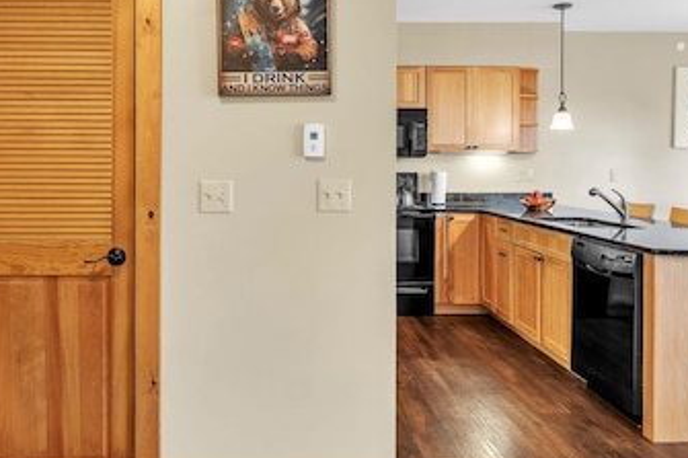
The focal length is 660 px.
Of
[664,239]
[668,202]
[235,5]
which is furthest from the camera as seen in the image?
[668,202]

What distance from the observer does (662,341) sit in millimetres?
3158

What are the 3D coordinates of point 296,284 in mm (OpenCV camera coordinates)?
(-176, 193, 2377)

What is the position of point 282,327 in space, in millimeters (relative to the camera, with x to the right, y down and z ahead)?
(-227, 346, 2382)

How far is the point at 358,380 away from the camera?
95.2 inches

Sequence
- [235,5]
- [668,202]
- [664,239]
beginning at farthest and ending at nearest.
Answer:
[668,202]
[664,239]
[235,5]

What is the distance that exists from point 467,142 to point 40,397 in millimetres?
4514

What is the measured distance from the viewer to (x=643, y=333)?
10.6ft

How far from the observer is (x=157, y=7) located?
2188mm

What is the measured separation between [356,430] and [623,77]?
17.1 ft

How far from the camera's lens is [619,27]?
6.18 metres

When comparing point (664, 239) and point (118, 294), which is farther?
point (664, 239)

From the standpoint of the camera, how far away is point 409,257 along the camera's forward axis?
556 cm

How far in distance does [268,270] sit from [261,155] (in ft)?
1.35

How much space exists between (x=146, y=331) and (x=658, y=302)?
2.26m

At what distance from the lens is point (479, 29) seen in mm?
6119

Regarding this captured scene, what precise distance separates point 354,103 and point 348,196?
329 millimetres

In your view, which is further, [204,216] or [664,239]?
[664,239]

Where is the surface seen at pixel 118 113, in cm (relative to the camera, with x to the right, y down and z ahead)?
(-80, -40, 223)

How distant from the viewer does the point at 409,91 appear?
589cm

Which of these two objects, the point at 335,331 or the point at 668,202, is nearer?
the point at 335,331

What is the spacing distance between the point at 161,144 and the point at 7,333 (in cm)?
87

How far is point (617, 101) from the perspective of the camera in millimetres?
6412
